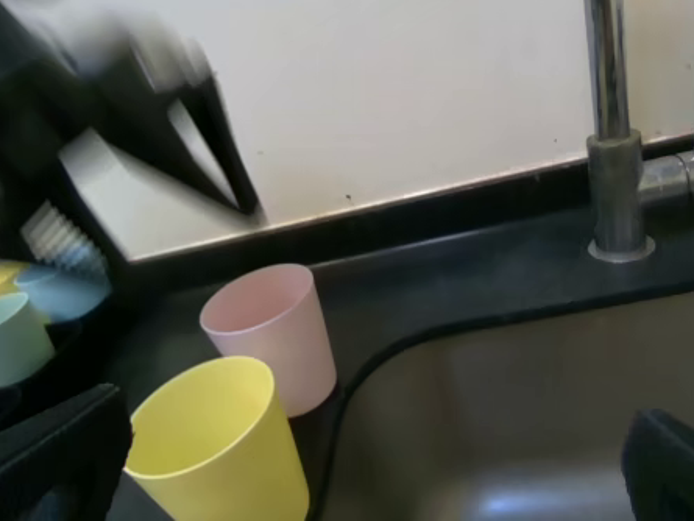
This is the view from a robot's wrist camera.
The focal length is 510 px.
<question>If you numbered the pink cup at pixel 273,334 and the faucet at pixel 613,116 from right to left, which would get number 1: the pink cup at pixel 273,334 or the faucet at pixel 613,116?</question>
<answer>The faucet.</answer>
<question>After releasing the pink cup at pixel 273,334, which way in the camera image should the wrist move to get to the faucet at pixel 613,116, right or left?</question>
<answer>Right.</answer>
